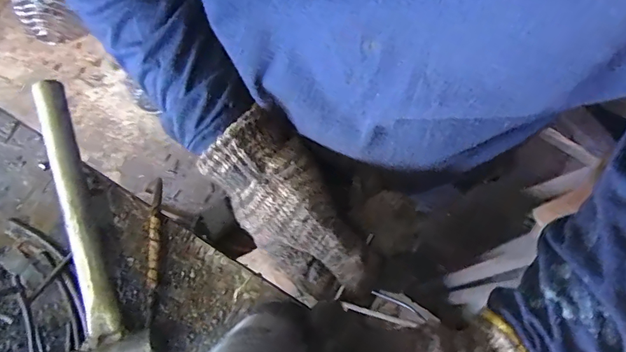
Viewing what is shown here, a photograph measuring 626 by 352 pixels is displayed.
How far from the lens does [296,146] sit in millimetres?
326

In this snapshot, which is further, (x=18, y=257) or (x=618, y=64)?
(x=18, y=257)

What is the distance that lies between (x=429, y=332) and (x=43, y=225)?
1.045 feet

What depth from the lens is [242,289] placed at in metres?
0.362

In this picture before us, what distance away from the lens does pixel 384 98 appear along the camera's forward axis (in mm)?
273

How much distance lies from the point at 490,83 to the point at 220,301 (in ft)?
0.848

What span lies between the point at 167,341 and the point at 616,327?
31.5 cm

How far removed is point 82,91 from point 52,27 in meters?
0.216

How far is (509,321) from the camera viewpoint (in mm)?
282

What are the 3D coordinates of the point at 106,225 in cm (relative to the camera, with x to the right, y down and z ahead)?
(-17.2, 4.1, 35.9)

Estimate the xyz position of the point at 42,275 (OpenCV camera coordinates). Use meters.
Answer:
(-0.220, 0.081, 0.348)

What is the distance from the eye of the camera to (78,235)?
0.336 m

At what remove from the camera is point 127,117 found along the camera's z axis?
1298mm

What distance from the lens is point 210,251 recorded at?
36.6 centimetres

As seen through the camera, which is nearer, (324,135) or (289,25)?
(289,25)

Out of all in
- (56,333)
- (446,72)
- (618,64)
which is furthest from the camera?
(56,333)

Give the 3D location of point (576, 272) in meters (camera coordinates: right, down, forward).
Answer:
(0.167, 0.062, 0.282)

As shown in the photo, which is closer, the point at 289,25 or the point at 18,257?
the point at 289,25

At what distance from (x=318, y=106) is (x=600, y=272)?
0.201 metres

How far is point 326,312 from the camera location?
30.8 cm

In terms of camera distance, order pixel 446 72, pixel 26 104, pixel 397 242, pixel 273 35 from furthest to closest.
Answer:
pixel 26 104 → pixel 397 242 → pixel 273 35 → pixel 446 72

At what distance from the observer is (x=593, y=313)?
26.4 cm

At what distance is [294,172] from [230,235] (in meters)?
0.889
